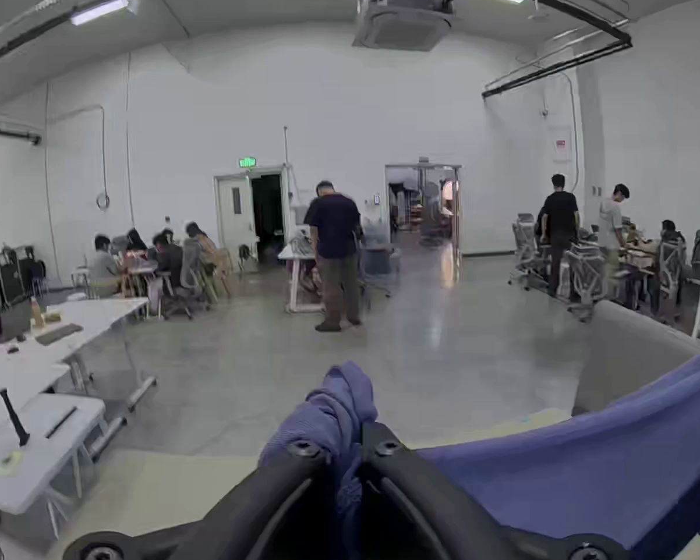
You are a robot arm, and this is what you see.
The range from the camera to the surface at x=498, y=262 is 6.656 m.
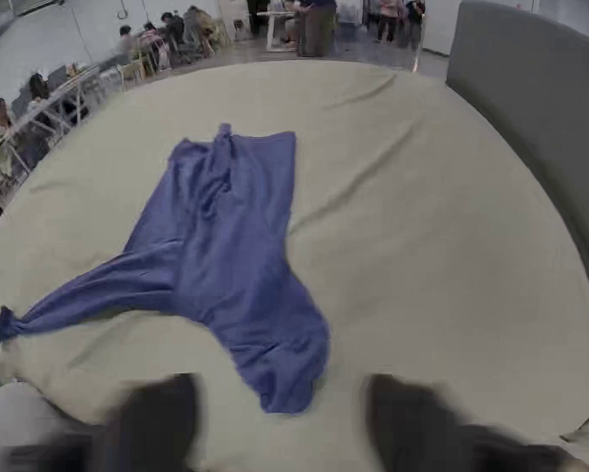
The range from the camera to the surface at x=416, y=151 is 0.477 m.
